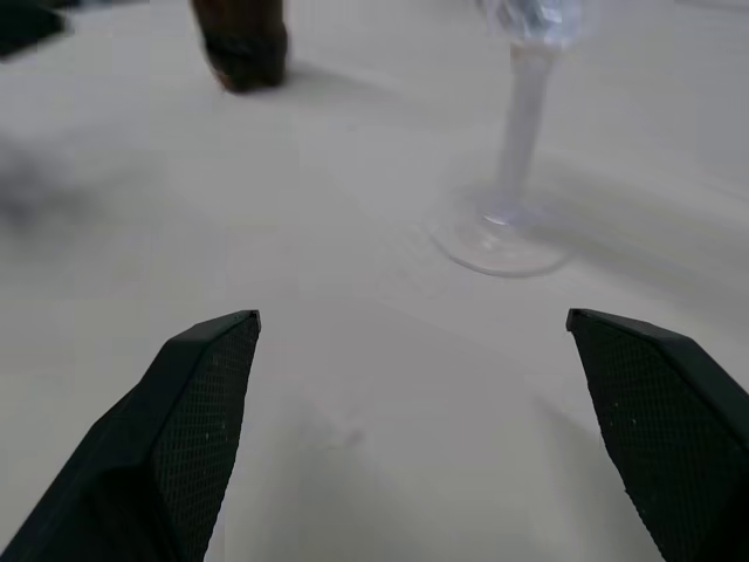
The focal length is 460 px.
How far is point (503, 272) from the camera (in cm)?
20.2
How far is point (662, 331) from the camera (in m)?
0.080
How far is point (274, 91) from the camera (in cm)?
34.5
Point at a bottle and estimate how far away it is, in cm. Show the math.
Location: (246, 40)
Opposite edges: (204, 46), (287, 46)
Size in the image = 287 − 204 = 83 px
Actual size ≈ 6.1 cm
Distance = focal length × actual size ÷ size in the image = 460 × 6.1 ÷ 83 = 33.8 cm
